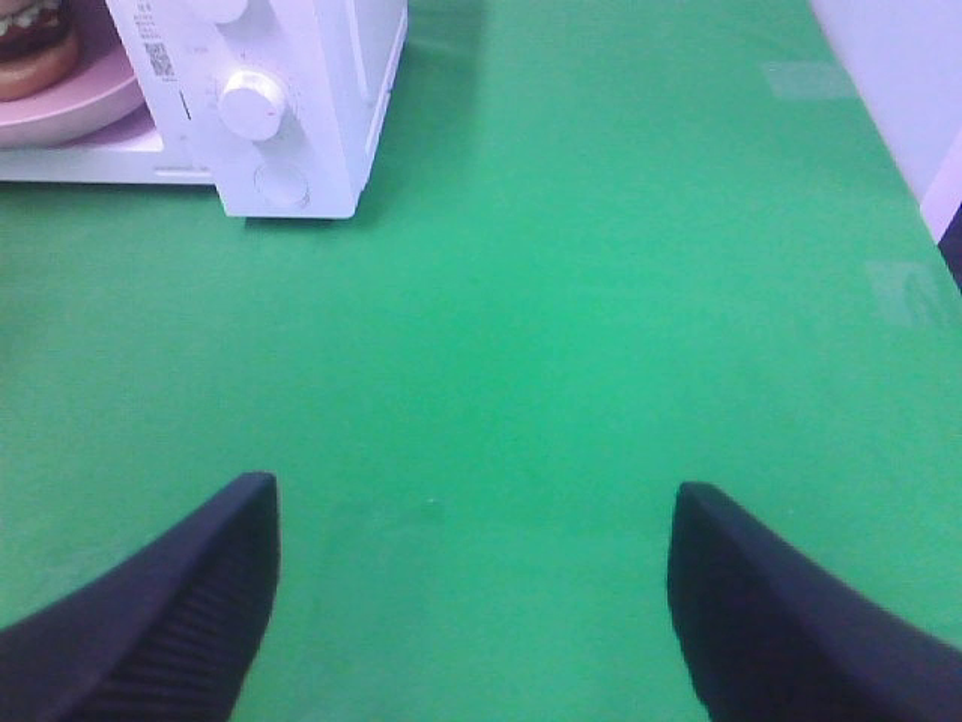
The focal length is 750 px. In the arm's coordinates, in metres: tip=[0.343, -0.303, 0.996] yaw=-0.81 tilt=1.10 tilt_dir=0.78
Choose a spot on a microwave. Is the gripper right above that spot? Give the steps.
Microwave: pixel (251, 98)
Spot straight below the gripper: below the picture
Offset right in the picture ≈ -0.130 m
Offset up in the picture ≈ 0.338 m
Picture right, in the arm's axes = (cos(yaw), sin(yaw)) = (cos(-0.81), sin(-0.81)) = (0.689, -0.724)
Picture up, in the arm's axes = (-sin(yaw), cos(yaw)) = (0.724, 0.689)
Move = offset right × picture right + offset up × picture up = -0.130 × (0.689, -0.724) + 0.338 × (0.724, 0.689) = (0.155, 0.327) m
New position = tip + move = (0.343, -0.303) + (0.155, 0.327) = (0.498, 0.024) m
Length of the move = √(0.155² + 0.327²) = 0.362 m
Lined up (within 0.02 m)? 0.362 ≥ 0.02, so no
